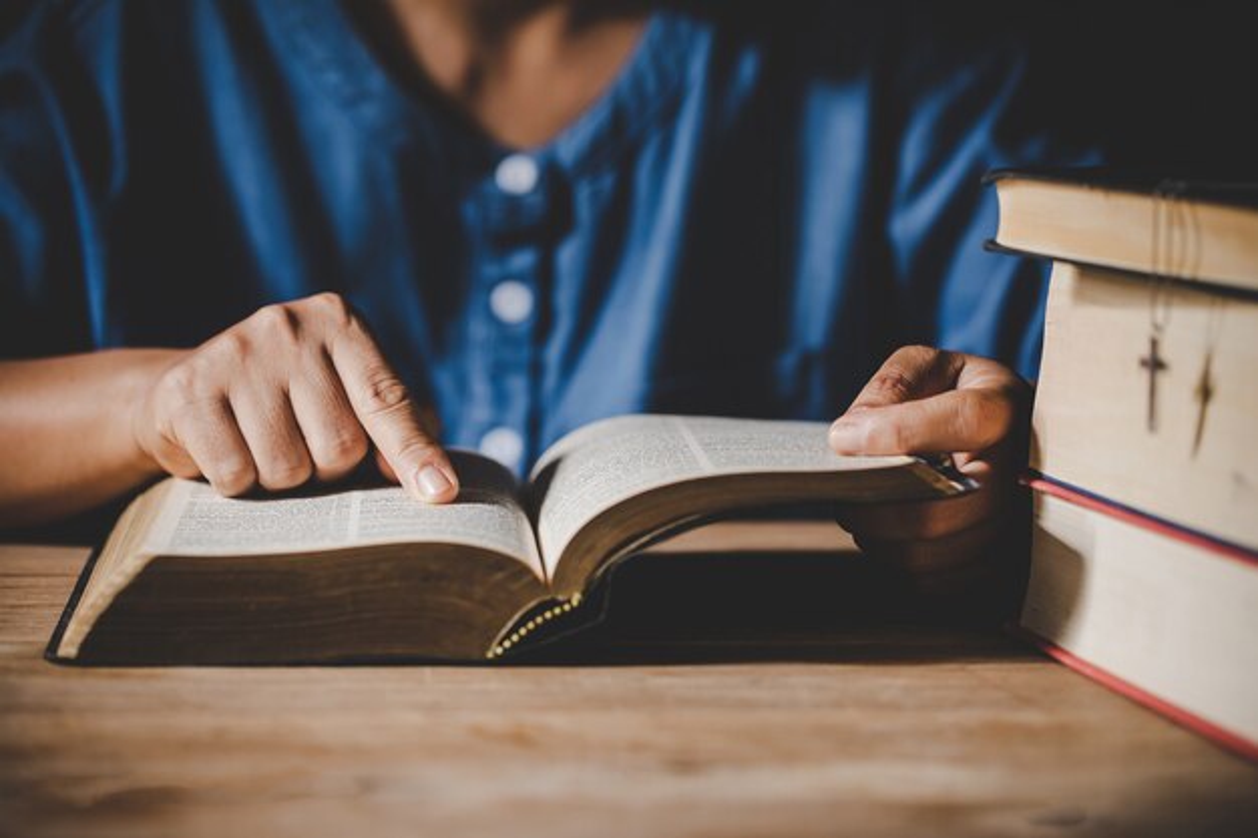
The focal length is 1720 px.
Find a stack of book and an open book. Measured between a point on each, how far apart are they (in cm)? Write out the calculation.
Stack of book: at (1146, 437), depth: about 51.6 cm
Open book: at (443, 553), depth: about 52.2 cm
Gap in the image plane: about 21.5 cm
Depth gap = 52.2 - 51.6 = 0.6 cm
Straight-line distance = sqrt(gap in the image plane^2 + depth gap^2) = sqrt(21.5^2 + 0.6^2) = 21.5 cm
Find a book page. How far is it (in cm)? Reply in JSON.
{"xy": [350, 519], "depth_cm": 54.5}
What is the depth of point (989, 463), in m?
0.591
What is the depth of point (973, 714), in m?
0.512
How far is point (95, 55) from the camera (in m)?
0.808
